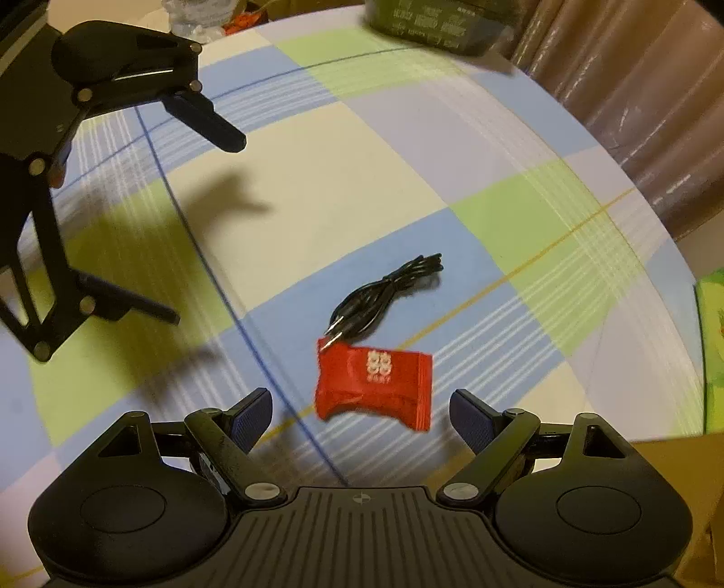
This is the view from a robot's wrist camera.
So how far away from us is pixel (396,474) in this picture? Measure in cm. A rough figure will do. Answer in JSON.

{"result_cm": 18}

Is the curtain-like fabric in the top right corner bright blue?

No, the fabric in the top right corner is brown.

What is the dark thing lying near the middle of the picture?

It looks like a bundled-up black cable.

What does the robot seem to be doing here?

Apparently handling small items on a table

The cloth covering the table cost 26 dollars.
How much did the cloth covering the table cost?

26 dollars

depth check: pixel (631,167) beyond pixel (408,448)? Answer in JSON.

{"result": true}

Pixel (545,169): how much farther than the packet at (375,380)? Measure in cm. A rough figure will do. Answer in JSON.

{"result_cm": 9}

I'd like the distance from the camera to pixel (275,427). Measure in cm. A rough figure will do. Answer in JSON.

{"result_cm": 18}

